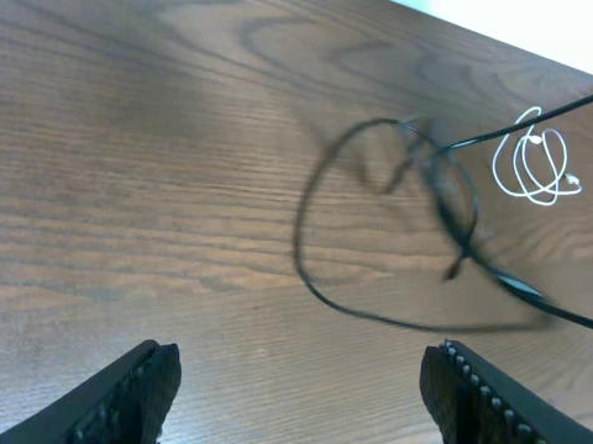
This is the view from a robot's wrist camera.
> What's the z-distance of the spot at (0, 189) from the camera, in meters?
It's about 0.277 m away.
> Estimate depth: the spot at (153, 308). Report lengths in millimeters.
It's about 310 mm away.
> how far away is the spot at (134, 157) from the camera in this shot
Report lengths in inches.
12.8 in or so.
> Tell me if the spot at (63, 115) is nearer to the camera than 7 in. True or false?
false
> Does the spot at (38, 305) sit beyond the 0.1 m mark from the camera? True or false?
true
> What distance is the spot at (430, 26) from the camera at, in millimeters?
546 mm, roughly.
